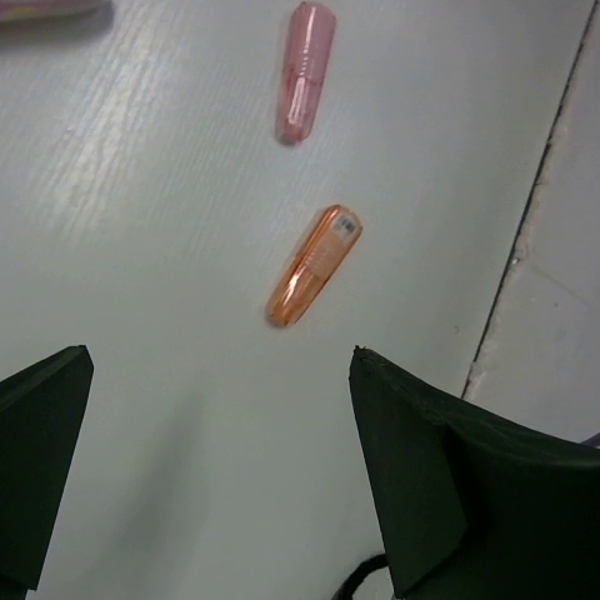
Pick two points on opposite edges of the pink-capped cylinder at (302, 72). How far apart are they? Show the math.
Physical size: about 2.7 cm
Edges: (282, 68), (324, 78)
Size in pixels = sqrt((324 - 282)^2 + (78 - 68)^2) = 43 px
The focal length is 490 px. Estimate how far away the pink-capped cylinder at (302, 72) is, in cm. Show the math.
Distance from the camera = focal length * physical size / size in pixels = 490 * 2.7 / 43 = 30.8 cm
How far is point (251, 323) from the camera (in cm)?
29.9
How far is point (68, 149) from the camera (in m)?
0.259
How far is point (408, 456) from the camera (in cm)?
10.1
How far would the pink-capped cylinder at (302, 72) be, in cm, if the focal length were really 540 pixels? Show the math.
Distance from the camera = focal length * physical size / size in pixels = 540 * 2.7 / 43 = 33.9 cm
